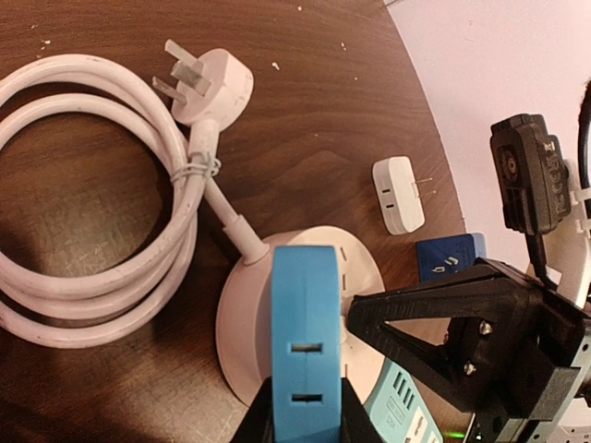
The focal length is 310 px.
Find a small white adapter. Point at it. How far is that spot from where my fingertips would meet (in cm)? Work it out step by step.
Where the fingertips would meet: pixel (306, 391), depth: about 9.3 cm
Small white adapter: pixel (399, 194), depth: about 24.3 cm
Forward = object depth - fingertip depth = 24.3 - 9.3 = 15.0 cm
Right of the fingertips: about 7.7 cm
Down from the fingertips: about -8.3 cm
Straight-line distance = sqrt(forward^2 + right^2 + down^2) = sqrt(15.0^2 + 7.7^2 + (-8.3)^2) = 18.8 cm
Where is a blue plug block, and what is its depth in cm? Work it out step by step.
Location: (307, 341)
Edge pixels: (272, 344), (339, 343)
Apparent span = sqrt((339 - 272)^2 + (344 - 343)^2) = 67 px
Physical span: about 1.5 cm
Depth = focal length * physical span / apparent span = 310 * 1.5 / 67 = 6.9 cm
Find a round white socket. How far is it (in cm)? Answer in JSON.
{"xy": [245, 341], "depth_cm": 11.2}
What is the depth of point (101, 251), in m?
0.098
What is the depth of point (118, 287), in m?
0.090
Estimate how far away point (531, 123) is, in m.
0.102
